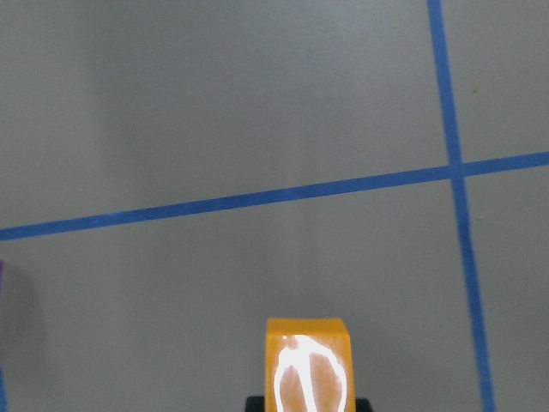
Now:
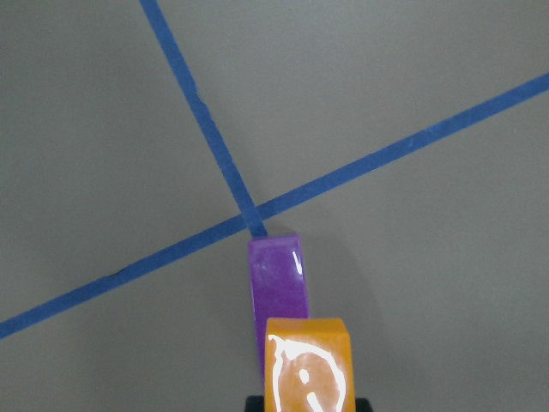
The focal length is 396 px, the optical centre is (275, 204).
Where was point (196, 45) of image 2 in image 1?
out of view
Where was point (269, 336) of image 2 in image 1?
moved
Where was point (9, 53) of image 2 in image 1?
out of view
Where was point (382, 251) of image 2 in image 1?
[54, 294]
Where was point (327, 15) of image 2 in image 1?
[61, 107]
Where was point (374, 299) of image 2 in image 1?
[40, 326]
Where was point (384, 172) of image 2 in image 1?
[71, 236]
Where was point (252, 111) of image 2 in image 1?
out of view
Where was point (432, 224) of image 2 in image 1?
[95, 285]
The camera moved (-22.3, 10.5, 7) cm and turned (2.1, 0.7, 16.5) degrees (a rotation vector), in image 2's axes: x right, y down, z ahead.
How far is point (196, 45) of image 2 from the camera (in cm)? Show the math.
Match in image 1: out of view, so can't triangulate
Estimated depth ≈ 25.4 cm
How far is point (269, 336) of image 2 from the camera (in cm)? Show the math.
Match in image 1: it moved, so can't triangulate
Estimated depth ≈ 14.7 cm
